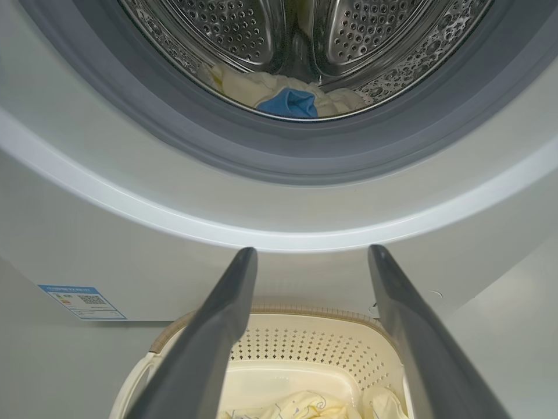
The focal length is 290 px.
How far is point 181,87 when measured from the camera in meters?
0.203

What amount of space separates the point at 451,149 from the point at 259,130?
0.452ft

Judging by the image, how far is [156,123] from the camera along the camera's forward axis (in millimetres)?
162

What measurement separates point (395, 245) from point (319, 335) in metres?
0.142

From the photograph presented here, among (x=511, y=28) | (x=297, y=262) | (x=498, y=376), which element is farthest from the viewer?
(x=498, y=376)

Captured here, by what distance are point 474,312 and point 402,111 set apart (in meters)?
0.413

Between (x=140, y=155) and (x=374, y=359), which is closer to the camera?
(x=140, y=155)

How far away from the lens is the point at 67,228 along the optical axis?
0.200 metres

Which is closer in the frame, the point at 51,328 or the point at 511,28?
the point at 511,28

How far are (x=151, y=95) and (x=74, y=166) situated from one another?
0.062m

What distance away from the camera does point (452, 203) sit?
219mm

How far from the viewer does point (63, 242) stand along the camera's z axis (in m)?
0.213

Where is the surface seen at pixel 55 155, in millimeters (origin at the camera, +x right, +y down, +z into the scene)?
(-126, -31, 169)

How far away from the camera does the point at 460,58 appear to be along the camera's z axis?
0.541 feet

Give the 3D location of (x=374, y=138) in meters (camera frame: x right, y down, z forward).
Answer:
(0.064, -0.048, 0.188)

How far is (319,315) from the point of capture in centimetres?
29.2

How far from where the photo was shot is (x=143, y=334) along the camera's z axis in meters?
0.392

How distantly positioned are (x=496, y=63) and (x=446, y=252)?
17.6 cm

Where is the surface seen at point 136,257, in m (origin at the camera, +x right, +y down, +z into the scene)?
(-0.112, 0.038, 0.237)

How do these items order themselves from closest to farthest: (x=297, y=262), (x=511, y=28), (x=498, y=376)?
(x=511, y=28) → (x=297, y=262) → (x=498, y=376)

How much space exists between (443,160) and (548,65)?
79 millimetres

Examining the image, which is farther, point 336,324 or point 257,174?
point 336,324

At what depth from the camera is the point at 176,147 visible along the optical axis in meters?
0.173
